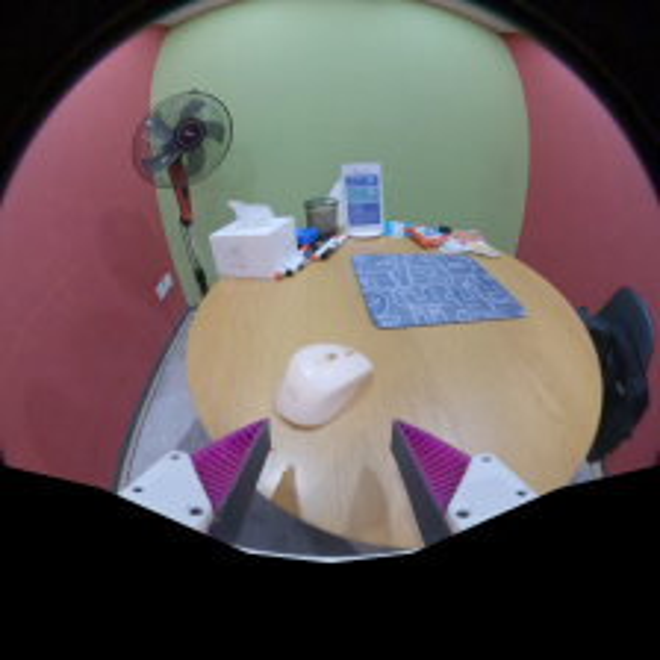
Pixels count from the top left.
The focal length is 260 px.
<question>From the viewpoint of this shot, is the surface at column 413, row 201 under 60 centimeters away?</question>
<answer>No.</answer>
<question>In this image, which is closer: the surface at column 322, row 428 or the surface at column 419, row 128?</question>
<answer>surface at column 322, row 428</answer>
<question>Which one is closer to the lens, the surface at column 263, row 293 or the surface at column 169, row 387, in this image?</question>
<answer>surface at column 263, row 293</answer>
<question>Tell me the distance from the camera to the surface at column 467, row 449. In cm, please. Roughly is fine. Digits only.</question>
<answer>21</answer>
<question>How far from the camera would you say the surface at column 139, row 172 is, in cm? Roughly is fine. Digits only.</question>
<answer>58</answer>
